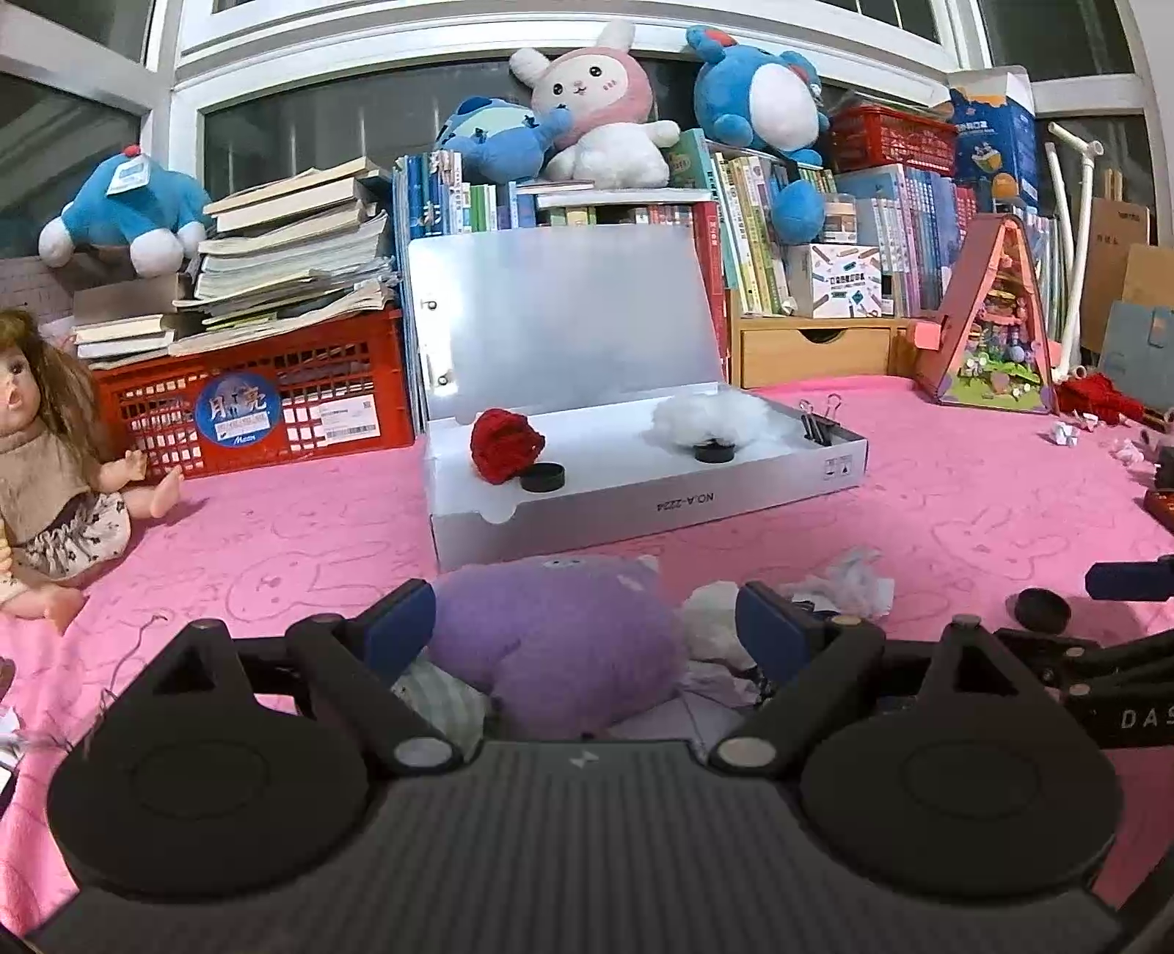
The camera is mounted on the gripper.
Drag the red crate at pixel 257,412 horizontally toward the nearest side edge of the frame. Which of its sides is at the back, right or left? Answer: Right.
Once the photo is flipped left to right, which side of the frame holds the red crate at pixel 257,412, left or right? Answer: Right.
